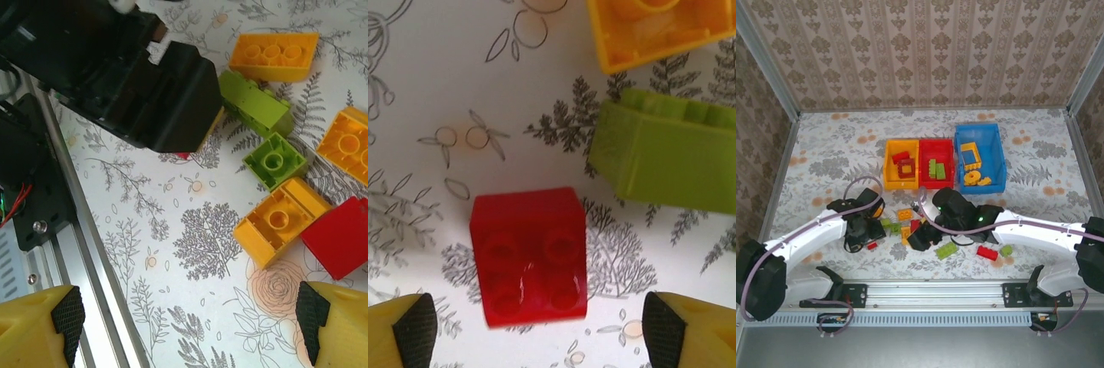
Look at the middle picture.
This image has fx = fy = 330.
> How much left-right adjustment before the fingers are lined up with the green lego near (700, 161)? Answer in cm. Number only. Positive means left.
-3.5
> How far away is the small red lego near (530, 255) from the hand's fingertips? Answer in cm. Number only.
1.6
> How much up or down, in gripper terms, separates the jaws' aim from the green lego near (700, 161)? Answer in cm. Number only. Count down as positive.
-4.5
